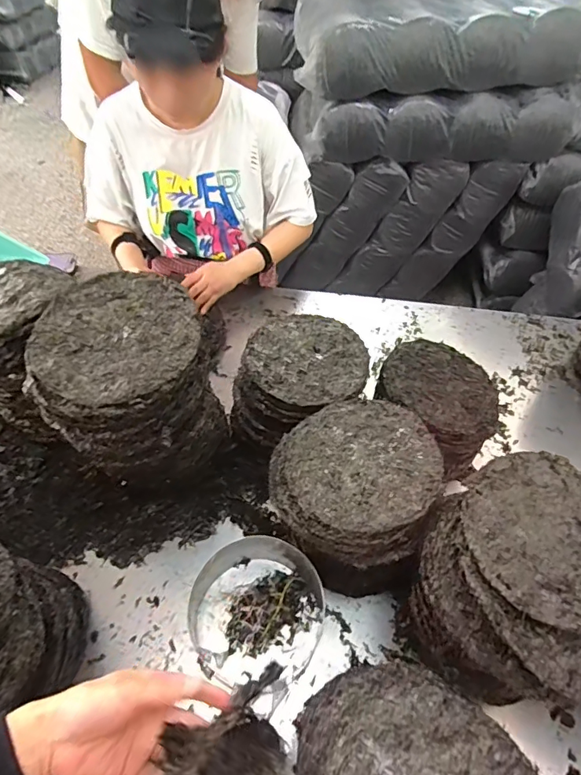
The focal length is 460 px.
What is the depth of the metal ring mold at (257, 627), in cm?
64.7
